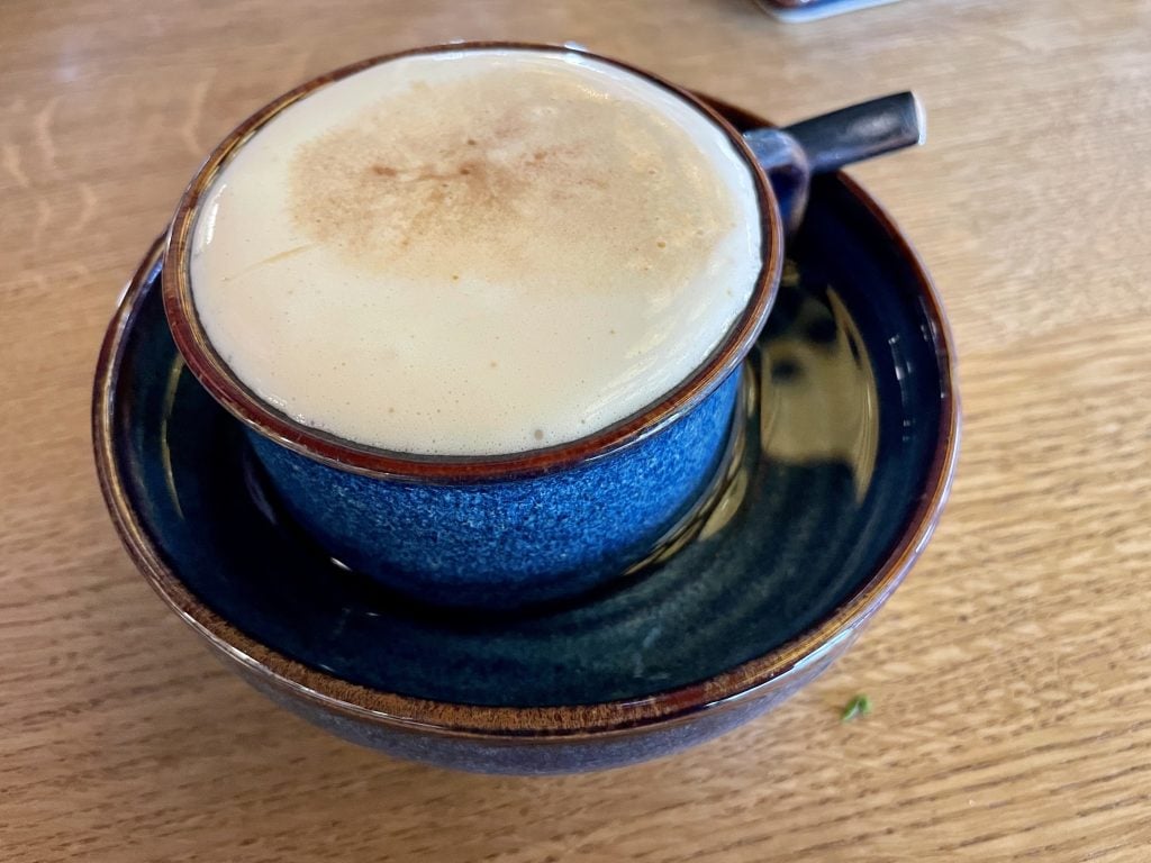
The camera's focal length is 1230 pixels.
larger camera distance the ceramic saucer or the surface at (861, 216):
surface at (861, 216)
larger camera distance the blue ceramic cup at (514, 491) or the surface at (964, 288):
surface at (964, 288)
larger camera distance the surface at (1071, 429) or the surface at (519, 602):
surface at (1071, 429)
